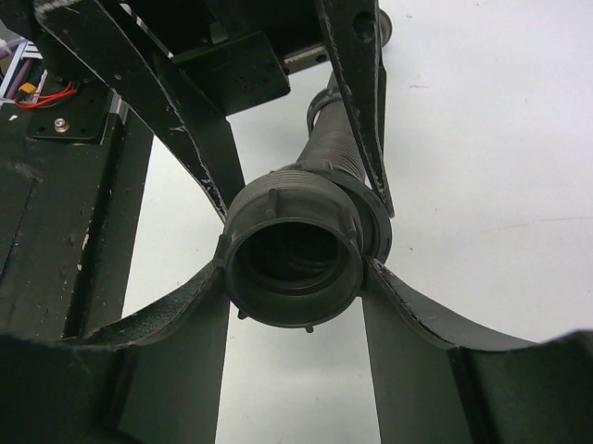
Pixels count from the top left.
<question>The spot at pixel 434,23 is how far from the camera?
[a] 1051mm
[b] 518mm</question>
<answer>b</answer>
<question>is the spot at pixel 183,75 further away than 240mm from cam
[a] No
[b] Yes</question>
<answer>a</answer>
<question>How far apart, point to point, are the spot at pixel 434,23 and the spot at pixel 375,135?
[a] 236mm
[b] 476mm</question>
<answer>b</answer>
